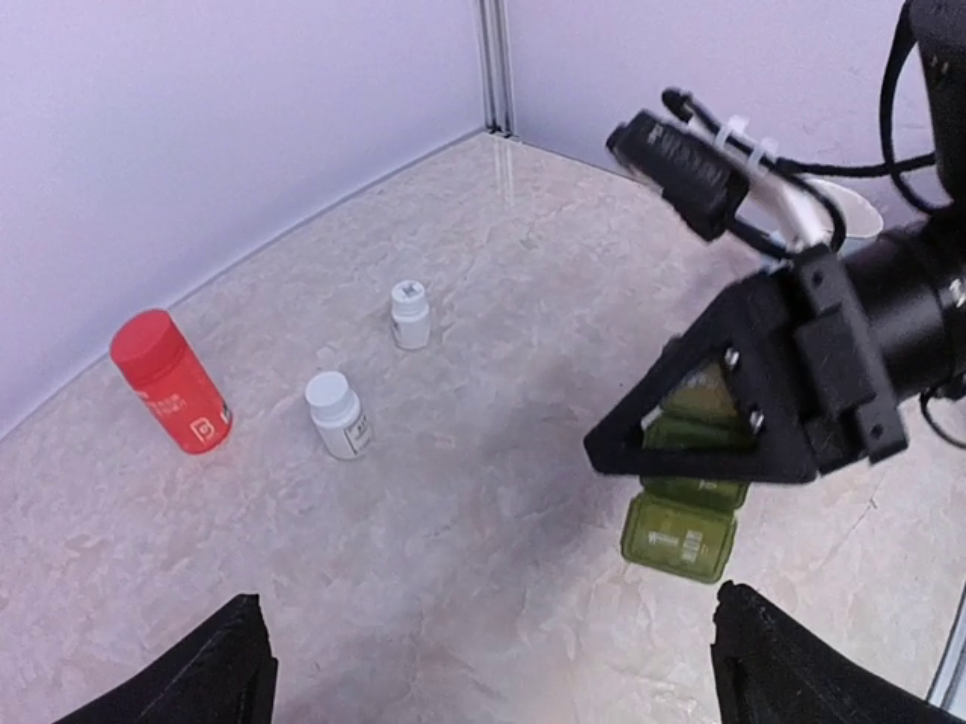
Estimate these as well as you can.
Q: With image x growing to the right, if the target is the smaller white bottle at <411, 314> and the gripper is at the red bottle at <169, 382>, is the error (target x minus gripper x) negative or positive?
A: positive
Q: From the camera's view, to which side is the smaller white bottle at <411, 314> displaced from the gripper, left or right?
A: left
